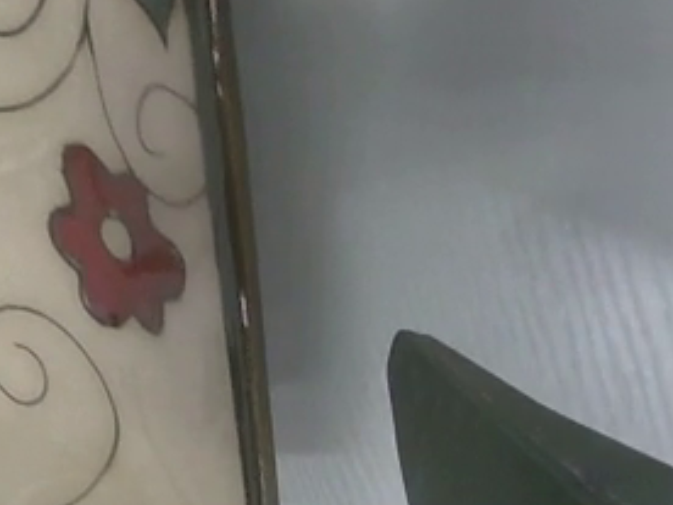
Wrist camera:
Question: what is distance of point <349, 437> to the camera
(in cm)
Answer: 21.6

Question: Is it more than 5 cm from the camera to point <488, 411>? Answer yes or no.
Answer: Yes

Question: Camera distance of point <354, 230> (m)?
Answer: 0.197

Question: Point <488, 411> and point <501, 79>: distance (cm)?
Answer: 8.2

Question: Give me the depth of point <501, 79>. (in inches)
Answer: 6.9

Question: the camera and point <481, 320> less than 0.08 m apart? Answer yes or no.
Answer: No

